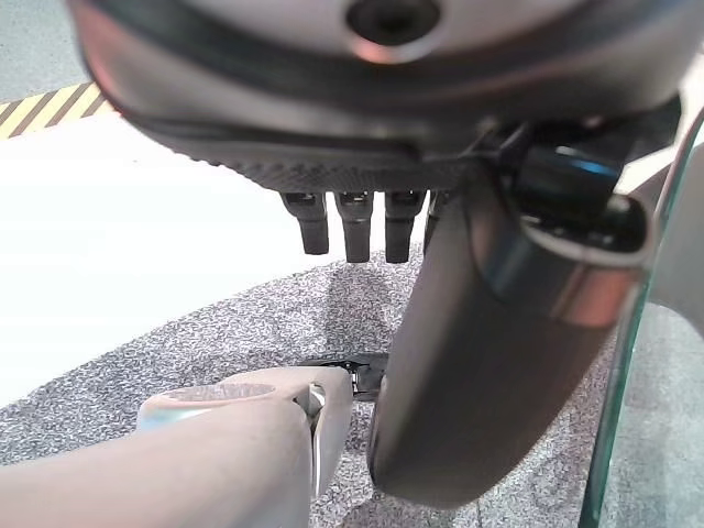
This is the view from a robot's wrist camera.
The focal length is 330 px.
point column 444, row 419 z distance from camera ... 6.6 centimetres
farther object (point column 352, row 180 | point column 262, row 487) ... Point column 262, row 487
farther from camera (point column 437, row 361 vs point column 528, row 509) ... Point column 528, row 509
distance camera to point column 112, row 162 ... 52.7 centimetres
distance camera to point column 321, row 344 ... 48.1 centimetres
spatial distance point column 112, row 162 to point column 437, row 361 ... 65.9 centimetres
